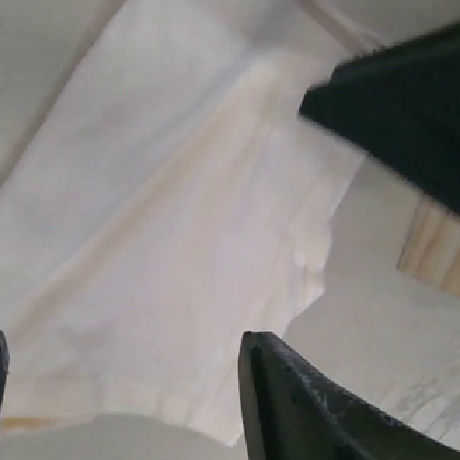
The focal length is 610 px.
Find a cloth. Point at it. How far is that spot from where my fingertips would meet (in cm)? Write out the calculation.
Where the fingertips would meet: at (135, 345), depth ≈ 14.8 cm
Cloth: at (147, 251), depth ≈ 29.0 cm
Ahead = object depth - fingertip depth = 29.0 - 14.8 = 14.2 cm
Right of the fingertips ≈ -0.2 cm
Down from the fingertips ≈ -2.1 cm
Straight-line distance = sqrt(ahead^2 + right^2 + down^2) = sqrt(14.2^2 + (-0.2)^2 + (-2.1)^2) = 14.4 cm
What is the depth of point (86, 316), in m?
0.286
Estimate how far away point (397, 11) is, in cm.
30.9
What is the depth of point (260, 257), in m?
0.320
